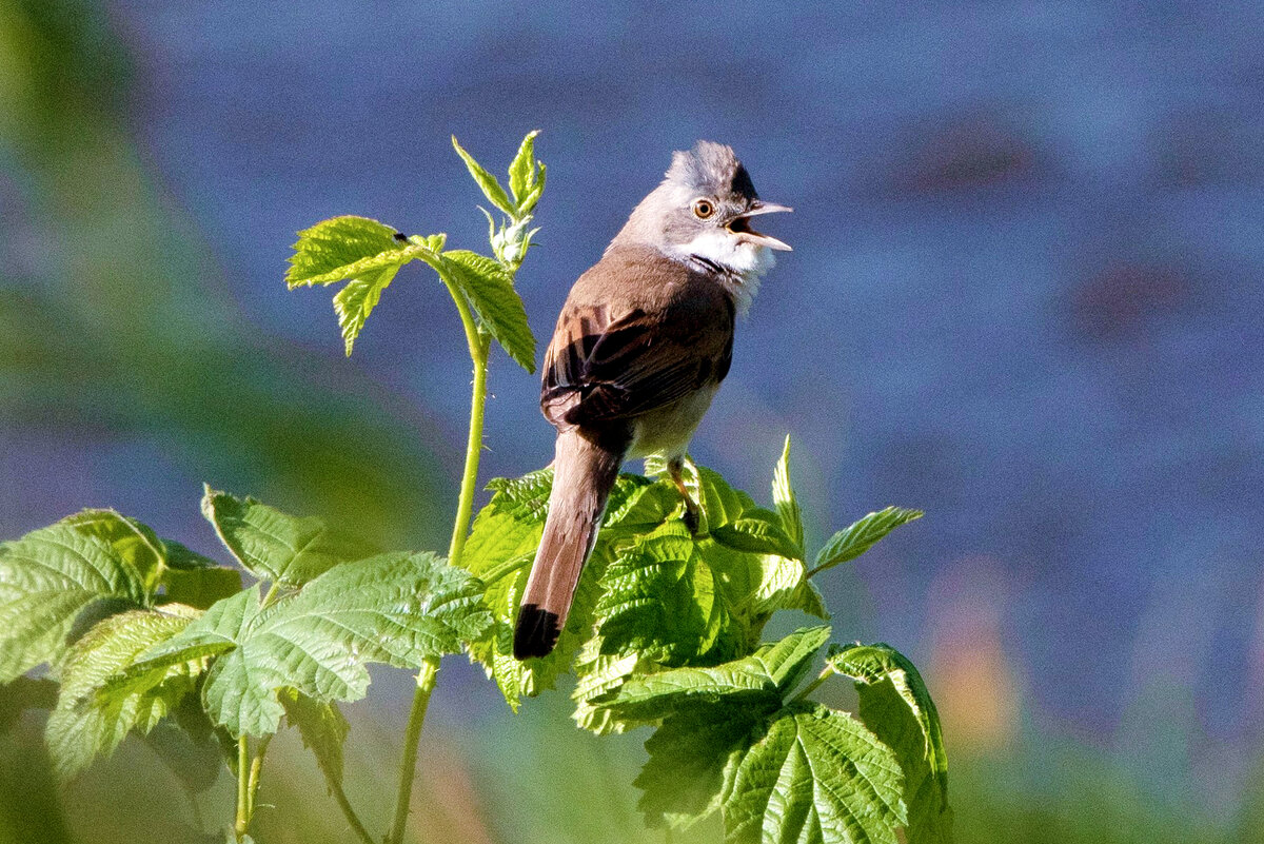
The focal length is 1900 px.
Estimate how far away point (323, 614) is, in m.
0.43
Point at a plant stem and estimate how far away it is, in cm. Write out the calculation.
Pixel: (473, 435)
Endpoints: (457, 564), (468, 306)
Size in pixels = √((468 − 457)² + (564 − 306)²) = 258 px
True size ≈ 6.3 cm
Distance from the camera = focal length × true size / size in pixels = 1900 × 6.3 / 258 = 46.4 cm
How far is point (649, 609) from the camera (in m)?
0.47
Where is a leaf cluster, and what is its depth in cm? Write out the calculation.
Pixel: (455, 268)
Endpoints: (285, 278), (529, 246)
Size in pixels = √((529 − 285)² + (278 − 246)²) = 246 px
True size ≈ 6.1 cm
Distance from the camera = focal length × true size / size in pixels = 1900 × 6.1 / 246 = 47.1 cm
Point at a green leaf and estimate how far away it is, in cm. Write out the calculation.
Pixel: (324, 635)
Endpoints: (122, 686), (479, 590)
Size in pixels = √((479 − 122)² + (686 − 590)²) = 370 px
True size ≈ 8.3 cm
Distance from the camera = focal length × true size / size in pixels = 1900 × 8.3 / 370 = 42.6 cm
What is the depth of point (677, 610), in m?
0.47
